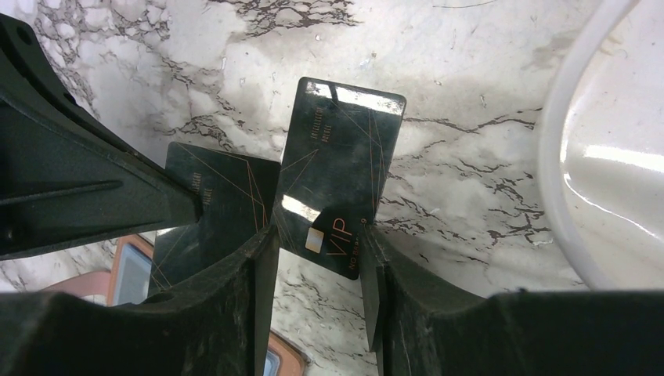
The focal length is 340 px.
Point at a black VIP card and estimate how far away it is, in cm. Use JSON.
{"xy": [347, 117], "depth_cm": 15.3}
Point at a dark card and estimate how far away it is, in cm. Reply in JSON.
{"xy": [231, 179], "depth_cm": 16.8}
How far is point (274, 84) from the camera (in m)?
0.170
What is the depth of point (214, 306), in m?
0.069
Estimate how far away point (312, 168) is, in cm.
16.3
